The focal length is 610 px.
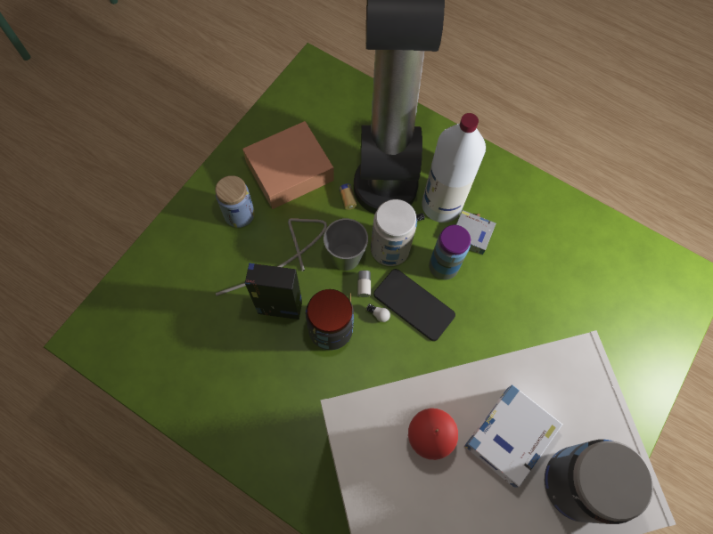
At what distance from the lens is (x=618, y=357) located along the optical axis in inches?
47.84

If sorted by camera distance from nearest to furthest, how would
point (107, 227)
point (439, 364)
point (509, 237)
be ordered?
point (439, 364) → point (509, 237) → point (107, 227)

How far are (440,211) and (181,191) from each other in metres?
0.560

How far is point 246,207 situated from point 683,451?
1.411 m

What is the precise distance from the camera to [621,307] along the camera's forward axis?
125.3cm

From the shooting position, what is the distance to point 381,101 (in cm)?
106.7

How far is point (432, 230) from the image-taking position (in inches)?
51.47

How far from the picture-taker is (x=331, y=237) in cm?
123.6

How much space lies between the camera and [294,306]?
1.149 metres

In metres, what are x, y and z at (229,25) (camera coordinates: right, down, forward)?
(-0.470, -0.895, 2.261)

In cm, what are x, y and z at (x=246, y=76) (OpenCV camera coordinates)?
(-39.2, -68.1, 217.9)

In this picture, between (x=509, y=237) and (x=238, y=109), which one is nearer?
(x=509, y=237)

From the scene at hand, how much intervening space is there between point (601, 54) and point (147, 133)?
5.423 ft

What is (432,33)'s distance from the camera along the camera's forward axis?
934mm

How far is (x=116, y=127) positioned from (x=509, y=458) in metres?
1.833

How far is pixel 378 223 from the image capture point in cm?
114.2

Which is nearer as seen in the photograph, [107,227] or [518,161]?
[518,161]
